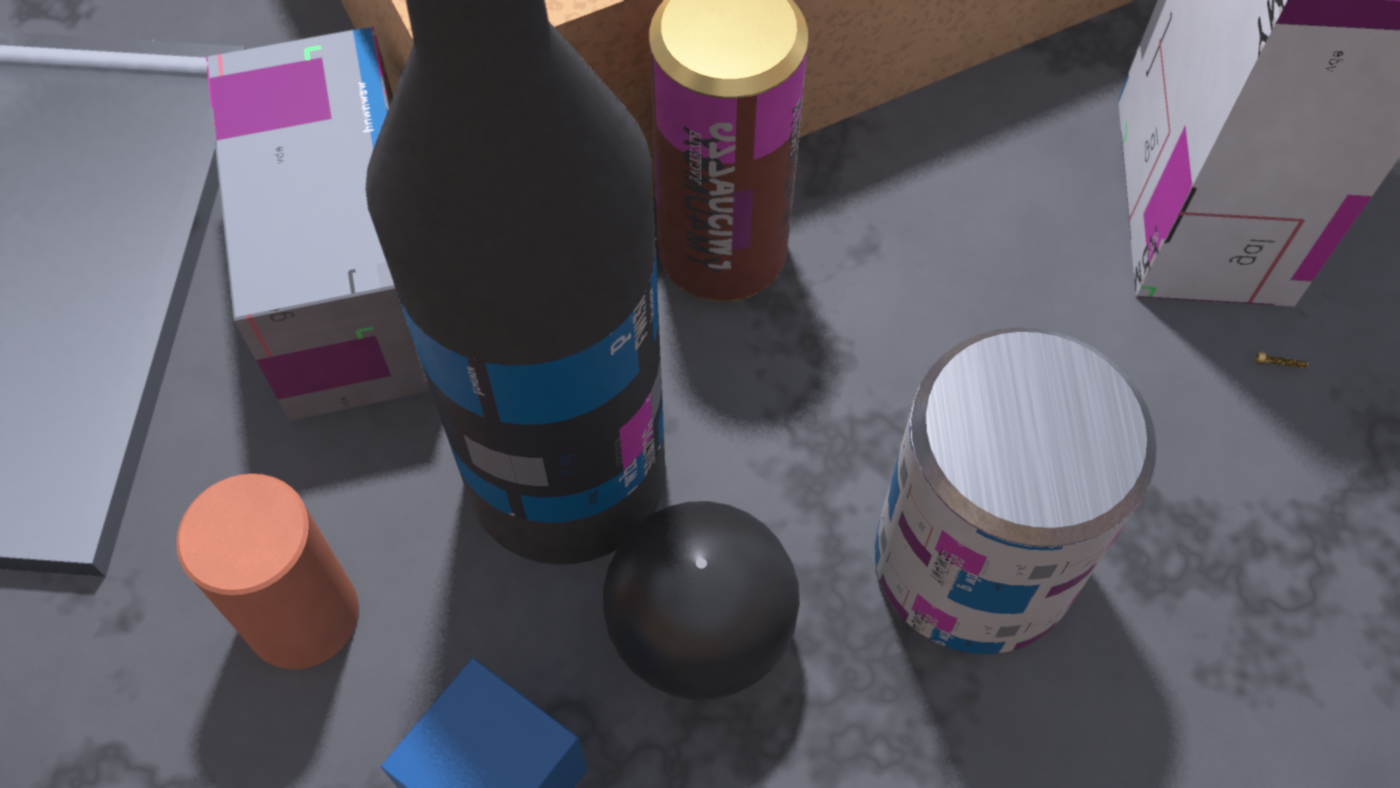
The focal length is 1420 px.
**is the point at x=1221, y=232 behind the cylinder at x=268, y=570 depth-wise
Write 1 for yes and 0 for no.**
1

**Which has the lower depth value, the ball at x=701, y=600 or the point at x=1040, y=126?**
The ball at x=701, y=600.

**Given 30 centimetres, is the box at x=309, y=221 nearer the camera than that? Write 1 for yes and 0 for no.**
0

